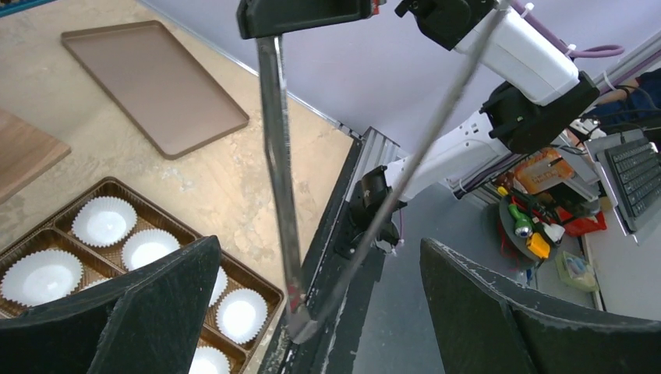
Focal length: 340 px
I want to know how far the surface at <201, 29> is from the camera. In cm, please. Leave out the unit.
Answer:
84.1
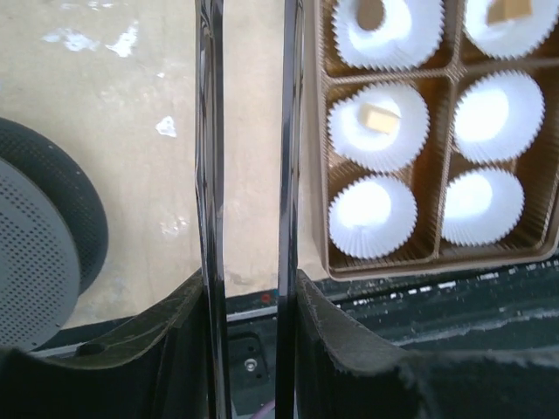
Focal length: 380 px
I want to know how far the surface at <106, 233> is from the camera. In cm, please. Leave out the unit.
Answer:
34.8
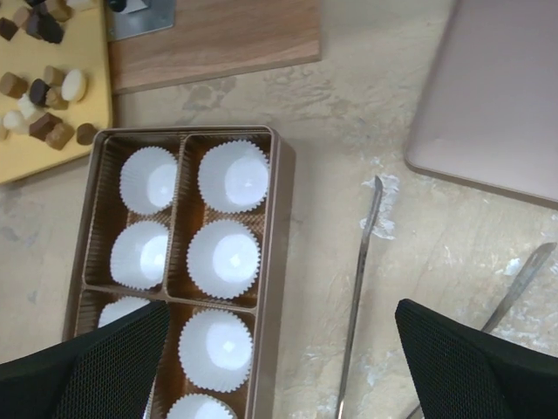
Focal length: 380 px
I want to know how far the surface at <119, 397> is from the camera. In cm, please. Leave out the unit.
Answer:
10.0
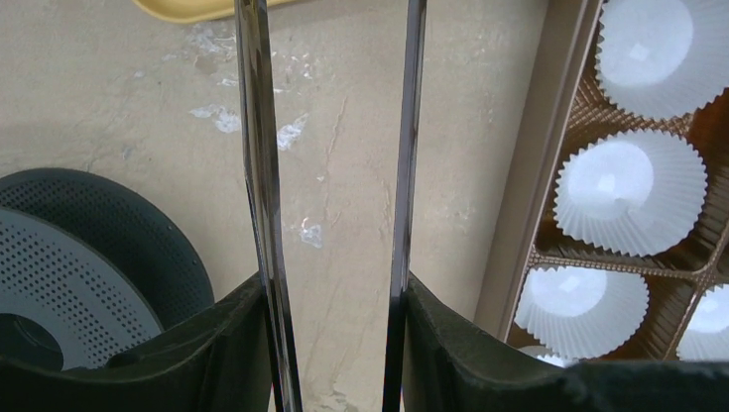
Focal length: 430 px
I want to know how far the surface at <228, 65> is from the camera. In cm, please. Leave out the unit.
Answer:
25.3
